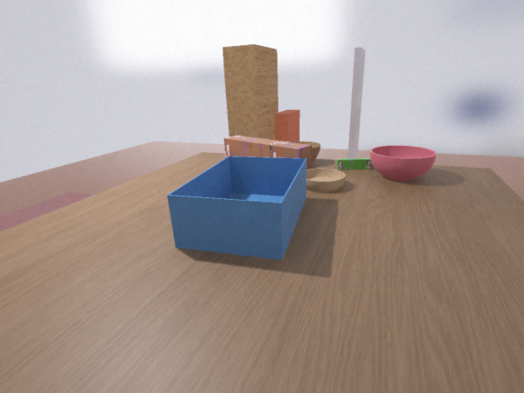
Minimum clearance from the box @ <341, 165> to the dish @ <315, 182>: 7 cm
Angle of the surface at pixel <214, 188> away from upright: 0°
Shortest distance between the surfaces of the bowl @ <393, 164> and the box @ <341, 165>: 1 cm
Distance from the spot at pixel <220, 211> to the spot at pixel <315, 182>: 23 cm
